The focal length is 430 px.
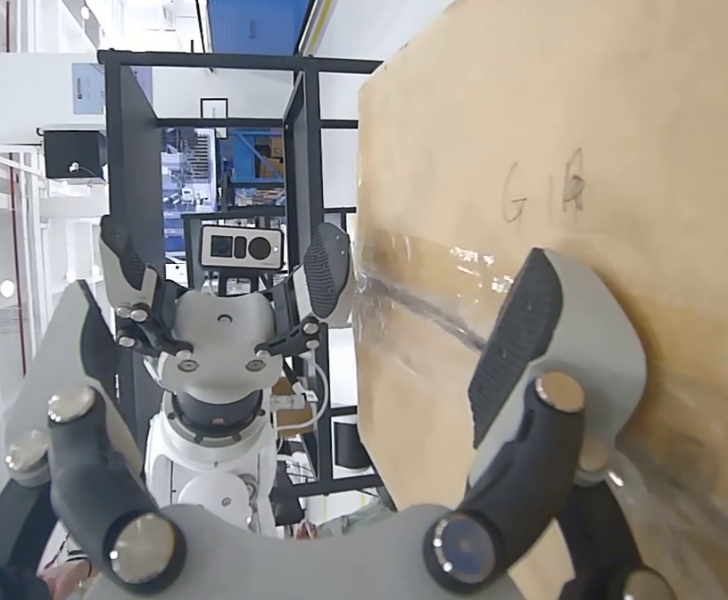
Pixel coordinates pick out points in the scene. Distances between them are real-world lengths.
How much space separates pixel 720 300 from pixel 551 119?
0.06m

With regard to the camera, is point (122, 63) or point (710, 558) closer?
point (710, 558)

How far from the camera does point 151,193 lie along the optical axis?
0.79 meters

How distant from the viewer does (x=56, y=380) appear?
8.1cm

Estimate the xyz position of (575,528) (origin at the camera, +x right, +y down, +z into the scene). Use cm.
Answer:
(3.7, 4.1, 8.5)

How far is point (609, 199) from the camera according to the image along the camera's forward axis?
9.3 cm

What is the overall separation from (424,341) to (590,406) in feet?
0.36

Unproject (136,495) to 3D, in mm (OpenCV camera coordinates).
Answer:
(-34, 30, 66)

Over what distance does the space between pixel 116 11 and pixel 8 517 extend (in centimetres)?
595.1

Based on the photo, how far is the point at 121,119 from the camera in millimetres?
623

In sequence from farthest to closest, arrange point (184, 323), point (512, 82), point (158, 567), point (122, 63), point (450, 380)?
point (122, 63), point (184, 323), point (450, 380), point (512, 82), point (158, 567)

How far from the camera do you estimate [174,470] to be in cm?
32.7

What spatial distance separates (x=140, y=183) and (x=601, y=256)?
0.80 meters

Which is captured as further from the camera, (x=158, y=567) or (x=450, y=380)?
(x=450, y=380)

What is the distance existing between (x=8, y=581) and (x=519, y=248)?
0.13 meters

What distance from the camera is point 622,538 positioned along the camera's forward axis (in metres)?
0.08

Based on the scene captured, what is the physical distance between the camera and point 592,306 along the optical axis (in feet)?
0.29

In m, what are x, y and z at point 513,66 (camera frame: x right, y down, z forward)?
(0.043, -0.065, 0.117)

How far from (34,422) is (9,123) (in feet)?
10.84

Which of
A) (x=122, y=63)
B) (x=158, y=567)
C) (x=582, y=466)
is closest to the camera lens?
(x=158, y=567)

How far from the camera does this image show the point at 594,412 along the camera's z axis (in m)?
0.08

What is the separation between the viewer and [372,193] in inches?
9.58

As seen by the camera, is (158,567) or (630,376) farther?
(630,376)
